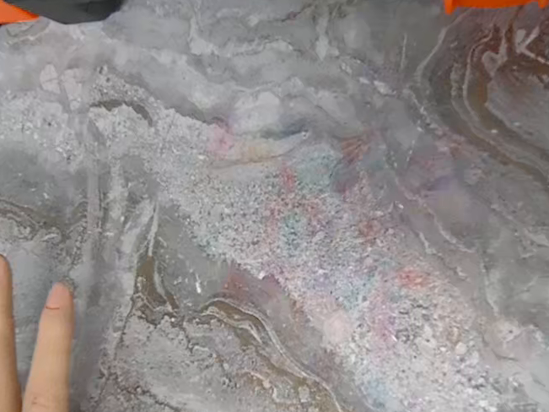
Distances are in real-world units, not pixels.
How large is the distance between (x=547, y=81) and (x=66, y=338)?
210 mm

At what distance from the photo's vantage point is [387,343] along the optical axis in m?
0.211

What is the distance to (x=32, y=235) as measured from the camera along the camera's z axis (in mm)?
292

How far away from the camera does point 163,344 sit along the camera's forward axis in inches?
9.86

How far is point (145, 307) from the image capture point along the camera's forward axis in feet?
0.845

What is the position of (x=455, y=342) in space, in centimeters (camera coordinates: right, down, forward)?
(6.6, 4.7, 20.0)

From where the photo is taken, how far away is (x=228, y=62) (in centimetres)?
26.0

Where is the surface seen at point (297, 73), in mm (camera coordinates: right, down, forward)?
(10, -50, 245)

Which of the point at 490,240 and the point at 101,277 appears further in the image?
the point at 101,277

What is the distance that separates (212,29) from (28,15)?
0.086 m

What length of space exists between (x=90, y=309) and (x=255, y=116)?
11.6 centimetres

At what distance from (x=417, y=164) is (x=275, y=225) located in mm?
62

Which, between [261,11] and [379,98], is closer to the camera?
[379,98]

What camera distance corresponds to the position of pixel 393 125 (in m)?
0.225

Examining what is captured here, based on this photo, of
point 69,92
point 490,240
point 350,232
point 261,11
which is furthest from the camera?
point 69,92

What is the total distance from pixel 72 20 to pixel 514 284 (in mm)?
222

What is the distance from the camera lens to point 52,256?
0.284 m

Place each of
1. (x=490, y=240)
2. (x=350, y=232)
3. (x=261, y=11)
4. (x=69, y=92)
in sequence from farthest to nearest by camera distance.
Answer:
(x=69, y=92)
(x=261, y=11)
(x=350, y=232)
(x=490, y=240)

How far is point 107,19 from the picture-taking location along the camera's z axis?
29.2 centimetres

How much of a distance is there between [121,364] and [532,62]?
207 mm

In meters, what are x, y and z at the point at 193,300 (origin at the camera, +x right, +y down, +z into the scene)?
(-0.036, 0.040, 0.248)

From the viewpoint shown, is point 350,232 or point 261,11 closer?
point 350,232

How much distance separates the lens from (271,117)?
0.246 metres
